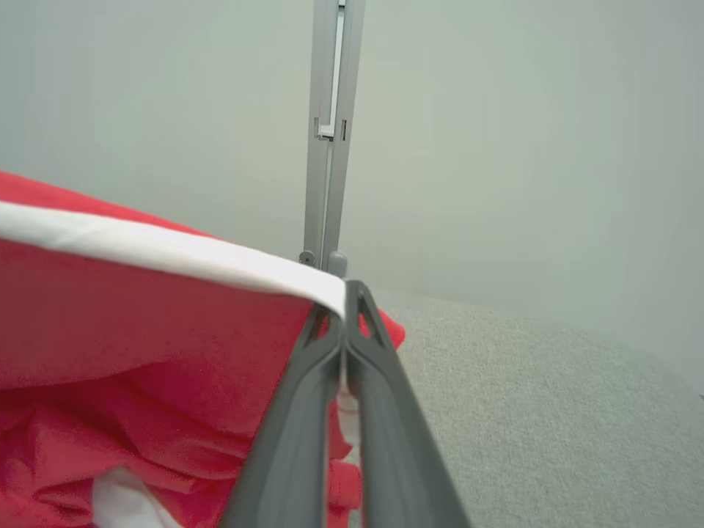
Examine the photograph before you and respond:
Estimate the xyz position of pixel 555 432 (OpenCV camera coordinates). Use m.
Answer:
(0.154, 0.128, 0.281)

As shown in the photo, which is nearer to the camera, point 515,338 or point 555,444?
point 555,444

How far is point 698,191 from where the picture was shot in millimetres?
539

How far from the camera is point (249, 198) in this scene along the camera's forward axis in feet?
2.212

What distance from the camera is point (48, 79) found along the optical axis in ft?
2.001

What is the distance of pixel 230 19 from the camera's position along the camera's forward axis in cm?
52.9

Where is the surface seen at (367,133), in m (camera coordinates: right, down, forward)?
(0.025, -0.212, 0.589)

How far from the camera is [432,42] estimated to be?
1.675 feet

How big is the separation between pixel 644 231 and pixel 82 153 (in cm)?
101.7

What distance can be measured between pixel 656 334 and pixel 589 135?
409mm

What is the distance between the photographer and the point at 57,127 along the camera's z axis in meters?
0.654

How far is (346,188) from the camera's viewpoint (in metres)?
0.640

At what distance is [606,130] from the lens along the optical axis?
525mm

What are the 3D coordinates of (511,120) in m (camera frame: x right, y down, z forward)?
(0.235, -0.212, 0.544)

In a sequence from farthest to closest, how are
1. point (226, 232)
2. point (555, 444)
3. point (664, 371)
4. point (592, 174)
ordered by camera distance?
point (226, 232) > point (592, 174) > point (664, 371) > point (555, 444)

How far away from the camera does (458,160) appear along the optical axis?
1.926 ft

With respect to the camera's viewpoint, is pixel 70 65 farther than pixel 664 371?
Yes

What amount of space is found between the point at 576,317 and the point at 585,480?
502 mm

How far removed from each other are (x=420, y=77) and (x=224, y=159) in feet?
1.183

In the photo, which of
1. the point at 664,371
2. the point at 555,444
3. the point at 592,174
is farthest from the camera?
the point at 592,174

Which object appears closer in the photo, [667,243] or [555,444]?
[555,444]

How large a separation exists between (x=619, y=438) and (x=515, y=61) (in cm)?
46.8

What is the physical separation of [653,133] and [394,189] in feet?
1.212
